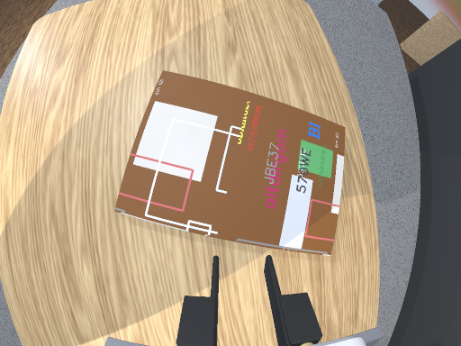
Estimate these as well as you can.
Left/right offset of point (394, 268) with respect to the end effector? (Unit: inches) right by 8.3 inches
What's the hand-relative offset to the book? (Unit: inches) left by 0.0 inches, up by 1.2 inches, forward by 3.4 inches
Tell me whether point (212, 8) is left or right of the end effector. left
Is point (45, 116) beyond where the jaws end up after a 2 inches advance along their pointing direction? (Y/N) Y
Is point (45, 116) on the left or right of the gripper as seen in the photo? left
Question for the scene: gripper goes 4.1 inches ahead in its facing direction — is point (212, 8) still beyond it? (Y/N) Y
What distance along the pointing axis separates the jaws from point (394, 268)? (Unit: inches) approximately 2.5 inches
